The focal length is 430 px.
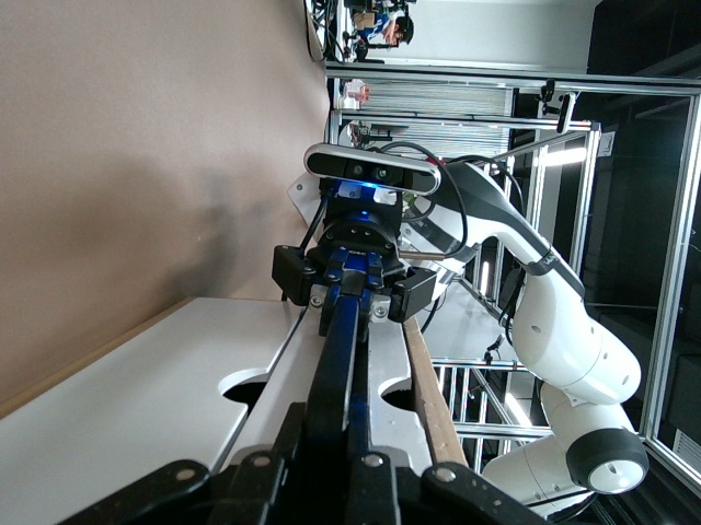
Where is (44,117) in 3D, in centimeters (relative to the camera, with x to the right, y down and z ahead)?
(-15.7, -7.6, 21.3)

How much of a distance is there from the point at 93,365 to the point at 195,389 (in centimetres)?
7.1

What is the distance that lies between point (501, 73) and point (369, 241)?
1189 mm

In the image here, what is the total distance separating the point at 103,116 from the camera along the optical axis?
26.0 cm

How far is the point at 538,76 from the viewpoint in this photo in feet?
4.20

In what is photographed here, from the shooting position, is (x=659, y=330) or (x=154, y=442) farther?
(x=659, y=330)

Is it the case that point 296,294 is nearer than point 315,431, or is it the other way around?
point 315,431

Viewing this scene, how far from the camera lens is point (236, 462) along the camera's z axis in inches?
6.26

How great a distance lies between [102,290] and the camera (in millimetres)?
267

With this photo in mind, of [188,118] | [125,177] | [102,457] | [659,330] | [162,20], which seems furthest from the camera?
[659,330]

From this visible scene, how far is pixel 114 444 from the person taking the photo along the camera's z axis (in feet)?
0.56

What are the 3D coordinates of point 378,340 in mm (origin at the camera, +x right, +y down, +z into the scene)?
(16, 49, 284)

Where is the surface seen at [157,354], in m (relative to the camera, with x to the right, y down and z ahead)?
(-0.119, 0.053, 0.256)

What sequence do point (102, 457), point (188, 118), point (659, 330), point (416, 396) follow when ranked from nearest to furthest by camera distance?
point (102, 457) → point (416, 396) → point (188, 118) → point (659, 330)

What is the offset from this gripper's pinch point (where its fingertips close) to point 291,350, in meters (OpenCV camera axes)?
(-0.028, -0.011, 0.097)

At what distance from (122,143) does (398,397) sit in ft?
0.79

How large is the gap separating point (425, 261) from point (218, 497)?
15.71 inches

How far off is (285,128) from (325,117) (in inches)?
27.31

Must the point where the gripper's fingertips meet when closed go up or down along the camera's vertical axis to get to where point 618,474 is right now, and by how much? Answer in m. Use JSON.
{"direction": "down", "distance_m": 0.195}

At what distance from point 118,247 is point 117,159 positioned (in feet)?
0.19

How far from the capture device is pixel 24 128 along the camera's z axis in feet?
0.66

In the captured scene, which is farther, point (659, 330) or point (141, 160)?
point (659, 330)

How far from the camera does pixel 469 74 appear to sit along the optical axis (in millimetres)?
1297

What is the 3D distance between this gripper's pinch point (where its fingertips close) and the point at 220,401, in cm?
6.6

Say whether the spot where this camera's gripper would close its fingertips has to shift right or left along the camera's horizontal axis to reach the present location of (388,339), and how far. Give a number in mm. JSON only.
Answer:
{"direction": "right", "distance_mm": 34}

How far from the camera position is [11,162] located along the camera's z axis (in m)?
0.20

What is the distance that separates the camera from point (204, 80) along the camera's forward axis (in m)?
0.41
